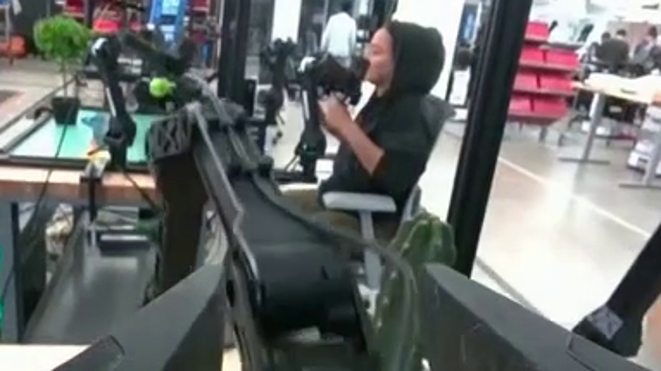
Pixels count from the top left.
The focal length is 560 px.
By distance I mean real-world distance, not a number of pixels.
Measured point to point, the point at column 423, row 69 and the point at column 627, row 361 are 2026 mm apart.
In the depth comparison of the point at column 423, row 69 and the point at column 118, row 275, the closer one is the point at column 423, row 69.
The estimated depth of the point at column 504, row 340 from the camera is 76 mm.
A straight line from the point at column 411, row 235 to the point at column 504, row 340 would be 478 mm long.
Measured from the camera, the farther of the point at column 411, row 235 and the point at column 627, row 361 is the point at column 411, row 235.
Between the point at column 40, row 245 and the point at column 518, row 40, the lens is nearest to the point at column 518, row 40.
